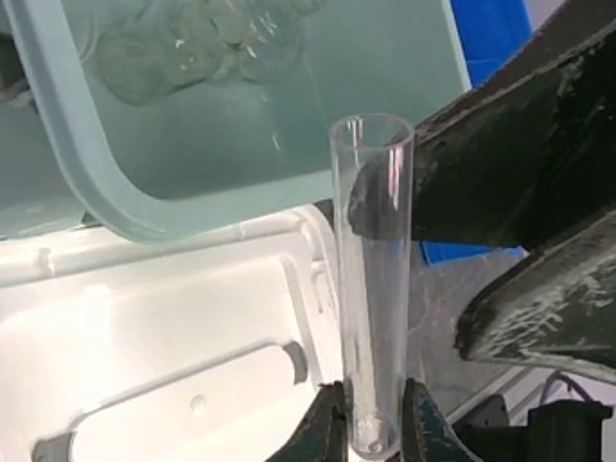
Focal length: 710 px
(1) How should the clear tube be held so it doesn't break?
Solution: Gently, without squeezing hard.
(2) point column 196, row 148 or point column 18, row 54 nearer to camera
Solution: Point column 18, row 54
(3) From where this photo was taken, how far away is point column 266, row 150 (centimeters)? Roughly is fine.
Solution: 50 centimeters
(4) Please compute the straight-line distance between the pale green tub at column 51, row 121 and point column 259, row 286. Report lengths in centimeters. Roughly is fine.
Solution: 26 centimeters
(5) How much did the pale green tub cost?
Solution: I can't tell the tub's price from the photo.
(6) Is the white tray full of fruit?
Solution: No, there is no fruit in the white tray.
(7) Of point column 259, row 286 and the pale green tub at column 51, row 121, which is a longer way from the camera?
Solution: Point column 259, row 286
